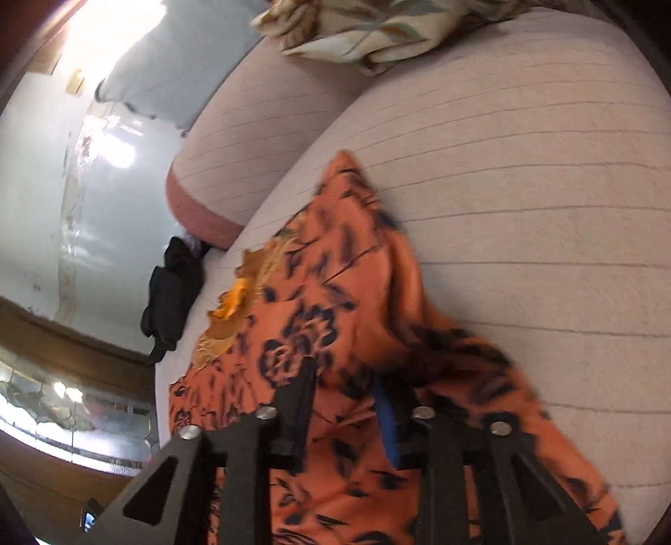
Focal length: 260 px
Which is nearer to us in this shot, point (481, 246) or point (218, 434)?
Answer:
point (218, 434)
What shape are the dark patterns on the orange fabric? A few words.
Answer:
Flowers and leaves
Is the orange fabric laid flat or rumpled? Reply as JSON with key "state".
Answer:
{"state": "rumpled"}
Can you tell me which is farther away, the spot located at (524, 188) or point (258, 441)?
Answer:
the spot located at (524, 188)
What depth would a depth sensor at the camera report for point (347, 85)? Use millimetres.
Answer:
313 millimetres
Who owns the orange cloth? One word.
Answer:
Unknown
